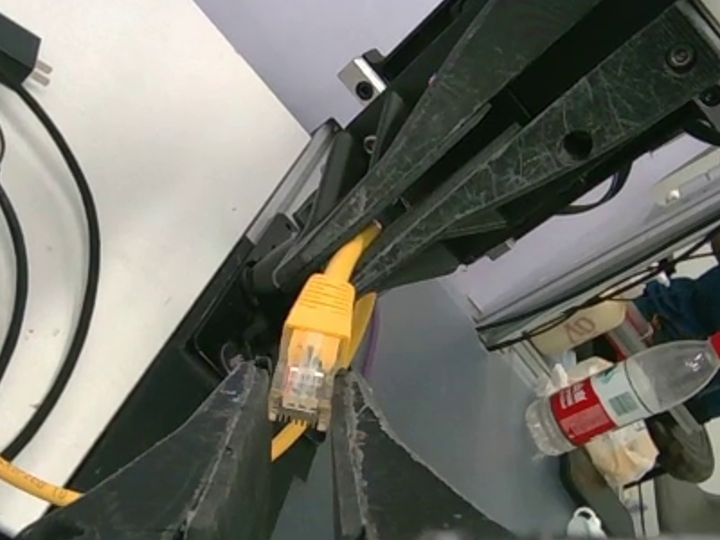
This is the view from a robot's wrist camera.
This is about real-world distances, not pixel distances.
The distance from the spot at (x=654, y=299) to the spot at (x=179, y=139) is forty-six inches.
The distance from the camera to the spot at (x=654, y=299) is sixty-one inches.
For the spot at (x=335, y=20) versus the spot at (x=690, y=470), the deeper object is the spot at (x=690, y=470).
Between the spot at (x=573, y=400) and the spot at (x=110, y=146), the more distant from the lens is the spot at (x=573, y=400).
